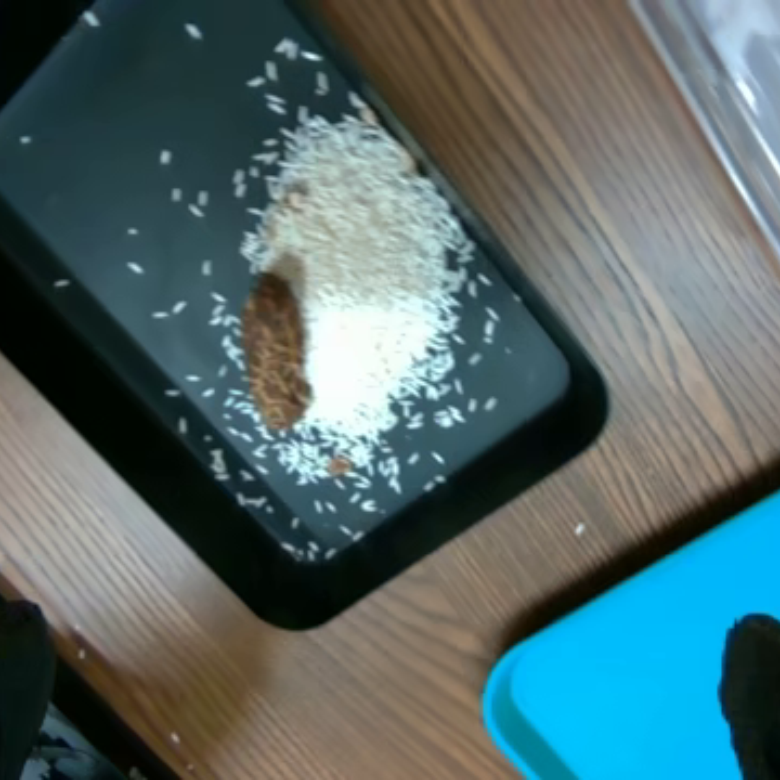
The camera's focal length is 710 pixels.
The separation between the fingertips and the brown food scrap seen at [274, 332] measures 20.6 cm.
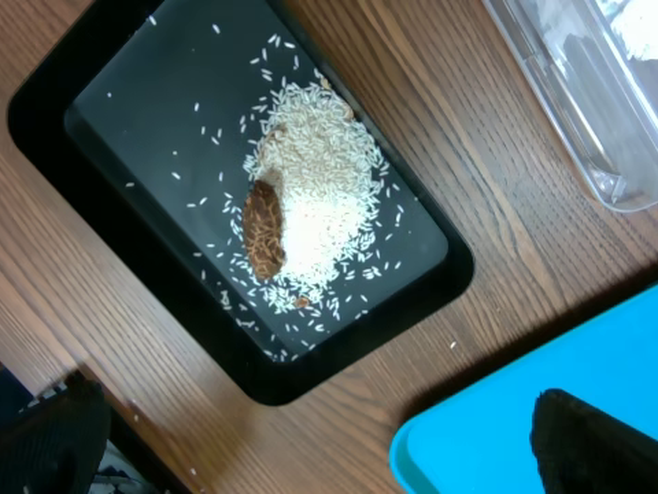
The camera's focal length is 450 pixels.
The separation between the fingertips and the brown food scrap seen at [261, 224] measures 20.7 cm.
